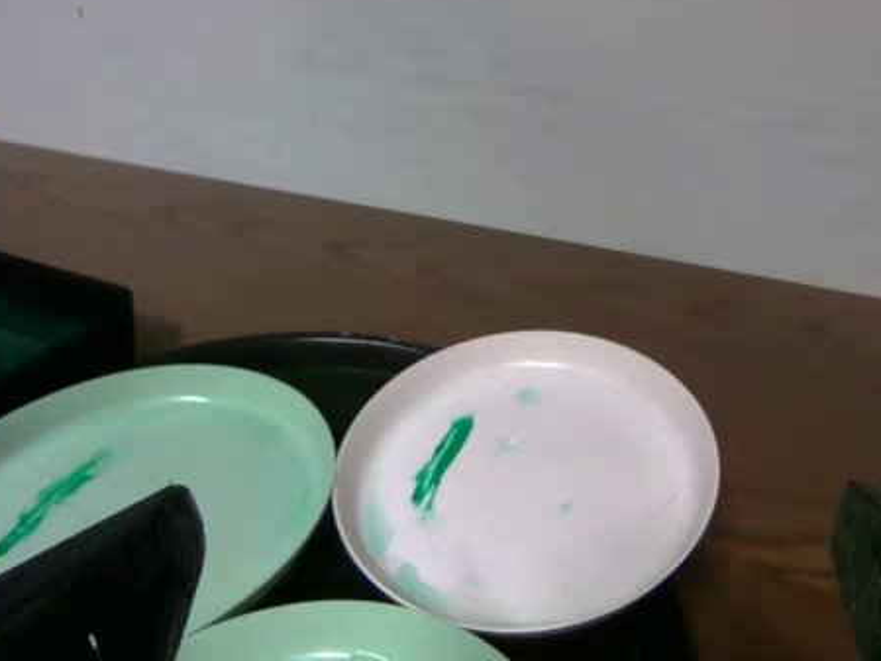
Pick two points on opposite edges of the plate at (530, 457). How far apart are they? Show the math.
Real span ≈ 17.9 cm
Opposite edges: (336, 482), (717, 482)
Span in pixels = 717 − 336 = 381 px
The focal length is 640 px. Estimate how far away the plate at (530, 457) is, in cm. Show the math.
Depth = focal length × real span ÷ span in pixels = 640 × 17.9 ÷ 381 = 30.1 cm
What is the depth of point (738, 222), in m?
0.575
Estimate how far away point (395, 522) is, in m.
0.304
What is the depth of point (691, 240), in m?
0.596
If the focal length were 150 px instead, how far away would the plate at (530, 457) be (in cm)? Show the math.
Depth = focal length × real span ÷ span in pixels = 150 × 17.9 ÷ 381 = 7.0 cm
